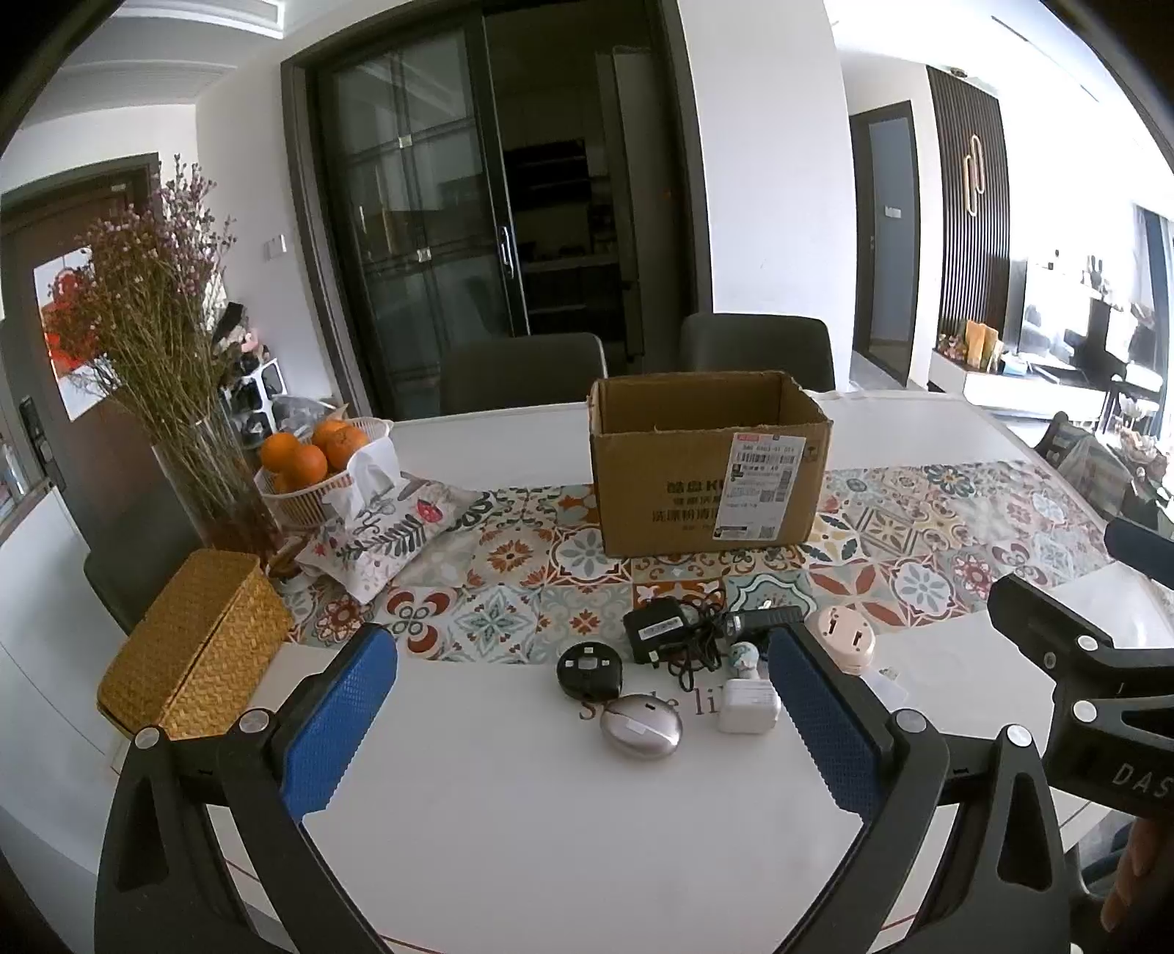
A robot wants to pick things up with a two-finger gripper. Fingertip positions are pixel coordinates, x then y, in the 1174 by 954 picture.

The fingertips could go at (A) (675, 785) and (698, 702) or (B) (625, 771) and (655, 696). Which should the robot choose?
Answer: B

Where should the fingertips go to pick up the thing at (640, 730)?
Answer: [[597, 711], [688, 755]]

